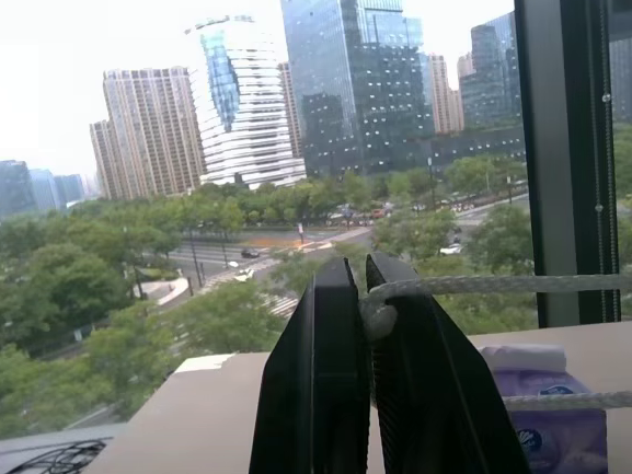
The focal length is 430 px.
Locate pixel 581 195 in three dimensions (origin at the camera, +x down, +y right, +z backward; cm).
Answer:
(-7.9, 50.4, -81.9)

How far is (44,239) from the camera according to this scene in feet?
3.319

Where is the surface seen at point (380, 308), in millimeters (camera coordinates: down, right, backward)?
(12, 11, -73)

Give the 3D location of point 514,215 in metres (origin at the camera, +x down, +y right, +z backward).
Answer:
(-0.049, 0.443, -0.967)

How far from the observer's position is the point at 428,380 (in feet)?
0.207

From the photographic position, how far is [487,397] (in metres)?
0.062

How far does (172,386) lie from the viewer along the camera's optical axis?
2.095 ft

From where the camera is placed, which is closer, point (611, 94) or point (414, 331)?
point (414, 331)

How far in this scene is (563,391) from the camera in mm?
303

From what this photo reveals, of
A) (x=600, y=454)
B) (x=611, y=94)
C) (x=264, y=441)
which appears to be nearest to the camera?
(x=264, y=441)

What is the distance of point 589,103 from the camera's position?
765 millimetres

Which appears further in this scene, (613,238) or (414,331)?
(613,238)

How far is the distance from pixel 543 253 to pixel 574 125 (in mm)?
294

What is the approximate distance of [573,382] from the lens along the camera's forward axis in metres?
0.308

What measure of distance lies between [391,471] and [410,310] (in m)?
0.028

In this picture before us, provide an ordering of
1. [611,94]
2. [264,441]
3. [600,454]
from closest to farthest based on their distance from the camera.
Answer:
[264,441] < [600,454] < [611,94]

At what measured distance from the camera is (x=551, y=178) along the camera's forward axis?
0.889 metres

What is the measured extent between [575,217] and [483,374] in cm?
90.7

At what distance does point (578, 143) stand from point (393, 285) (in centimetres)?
88.1

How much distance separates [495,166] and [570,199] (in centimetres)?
17.0

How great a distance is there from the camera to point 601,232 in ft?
2.603

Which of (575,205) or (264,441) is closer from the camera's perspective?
(264,441)

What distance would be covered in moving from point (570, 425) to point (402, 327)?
0.295 metres
